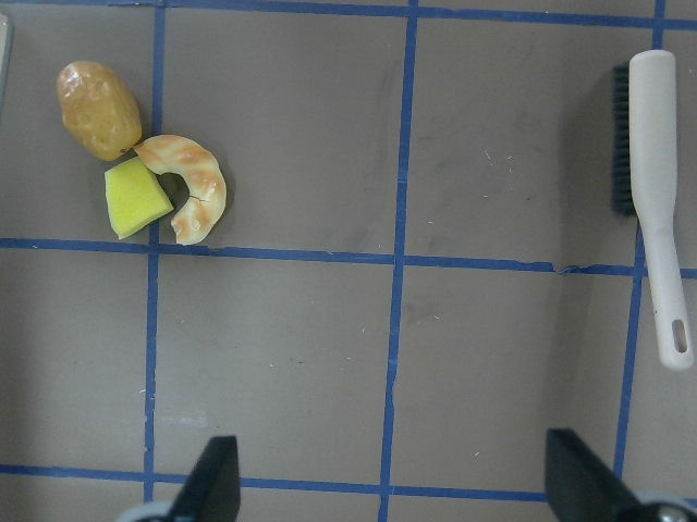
real distance pixel (127, 501) to pixel (93, 209) = 0.31 m
pixel (583, 263) observed depth = 0.50 m
direct distance pixel (80, 15)–pixel (583, 263) = 0.55 m
pixel (237, 157) or pixel (670, 315) farther away = Pixel (237, 157)
d(pixel (382, 355), pixel (670, 315)) = 0.25 m
lens-to-pixel (93, 209) distance = 0.50 m
